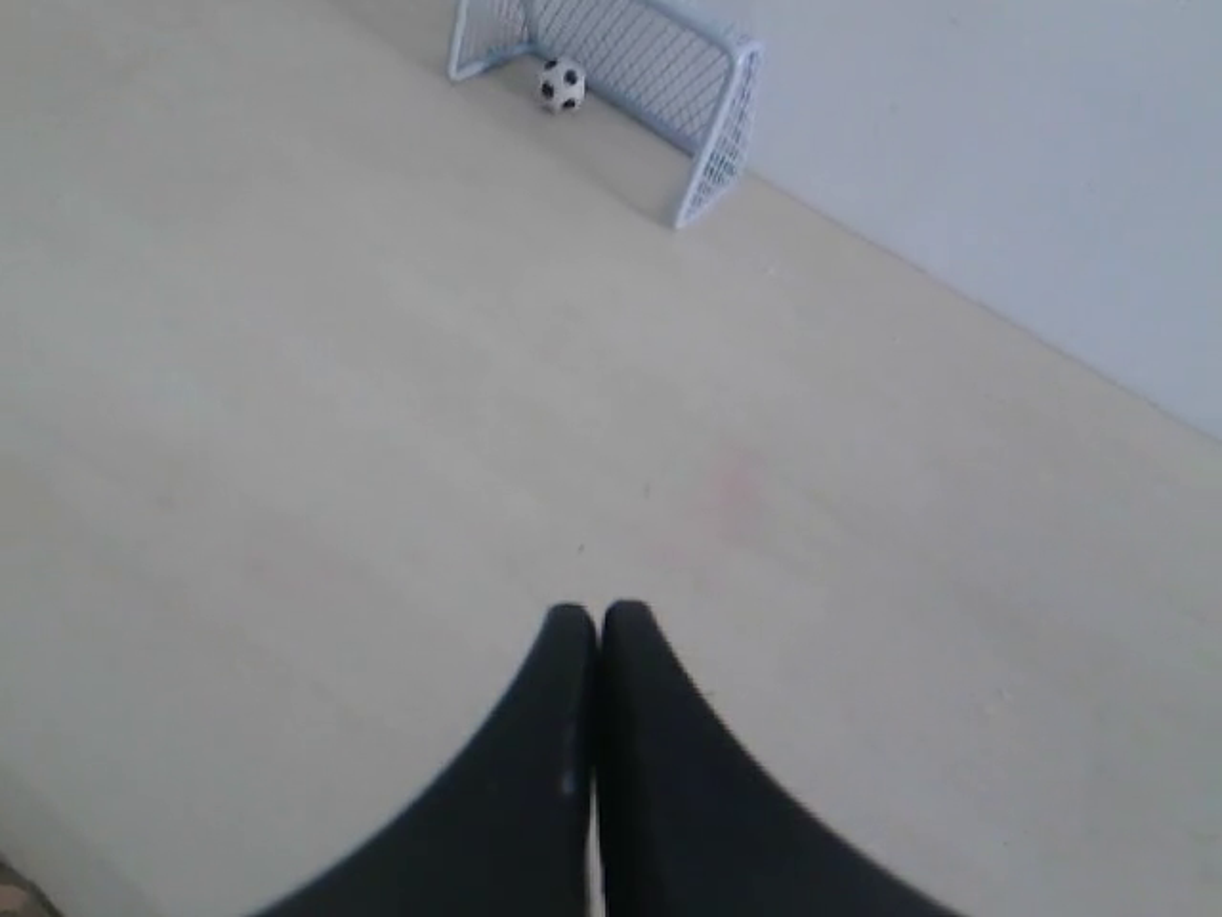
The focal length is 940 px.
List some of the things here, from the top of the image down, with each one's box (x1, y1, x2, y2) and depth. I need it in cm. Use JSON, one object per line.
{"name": "white toy soccer goal", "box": [449, 0, 762, 227], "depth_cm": 64.5}
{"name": "black and white ball", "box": [538, 57, 586, 113], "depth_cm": 67.2}

